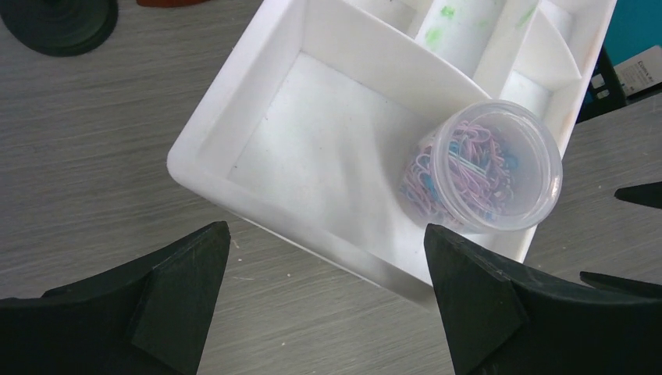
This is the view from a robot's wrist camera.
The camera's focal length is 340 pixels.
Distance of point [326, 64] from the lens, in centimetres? Roughly 18.9 centimetres from the viewpoint.
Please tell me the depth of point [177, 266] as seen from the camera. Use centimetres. It's roughly 9.9 centimetres from the lens.
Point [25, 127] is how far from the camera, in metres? 0.350 metres or so.
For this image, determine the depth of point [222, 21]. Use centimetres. Looks like 39.9 centimetres.
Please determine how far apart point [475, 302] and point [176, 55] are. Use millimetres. I get 407 millimetres.
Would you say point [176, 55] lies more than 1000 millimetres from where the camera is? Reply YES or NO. NO.
